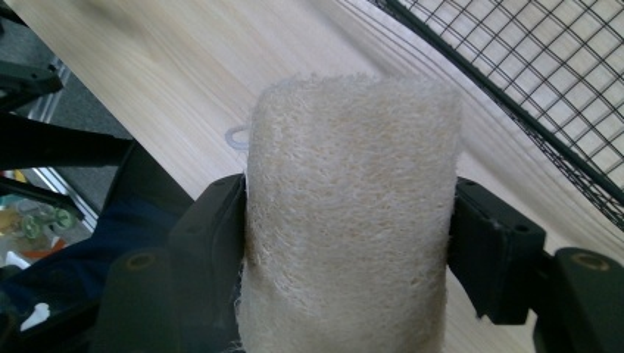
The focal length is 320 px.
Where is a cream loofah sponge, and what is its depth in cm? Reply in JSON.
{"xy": [353, 143], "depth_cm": 7.2}
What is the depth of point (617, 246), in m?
0.194
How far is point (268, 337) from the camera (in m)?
0.084
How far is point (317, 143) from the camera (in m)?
0.073
